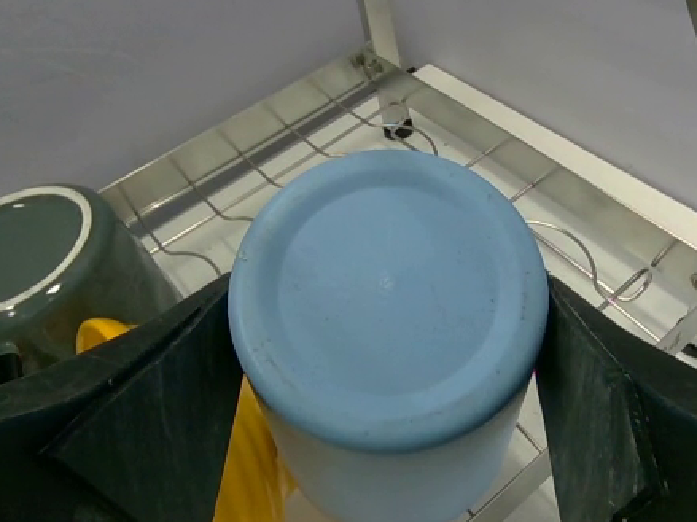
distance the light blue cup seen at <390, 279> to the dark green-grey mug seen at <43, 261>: 19.8 cm.
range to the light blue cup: 11.7 cm.
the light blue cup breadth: 5.6 cm.
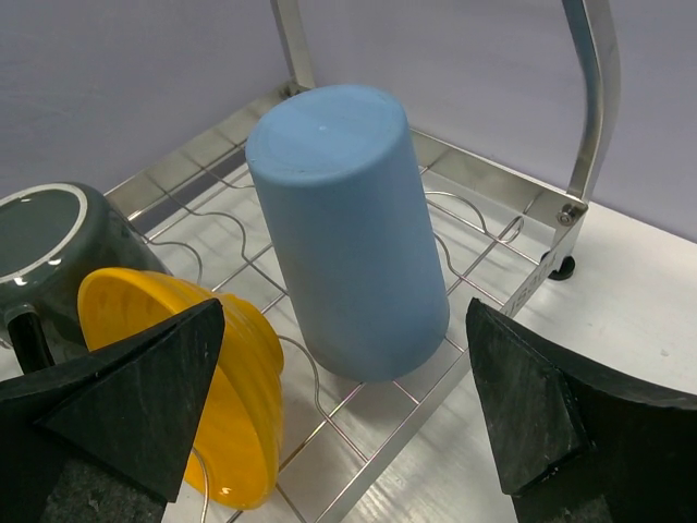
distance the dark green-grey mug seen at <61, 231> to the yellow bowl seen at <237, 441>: 13.4 cm.
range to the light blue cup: 14.6 cm.
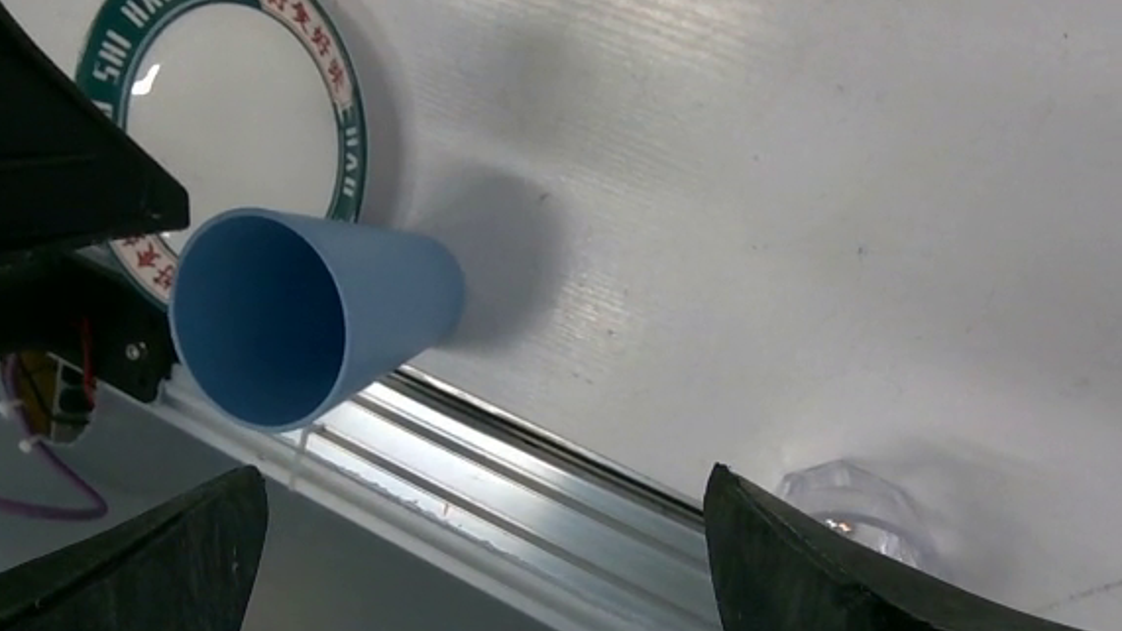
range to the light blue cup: 36.2 cm.
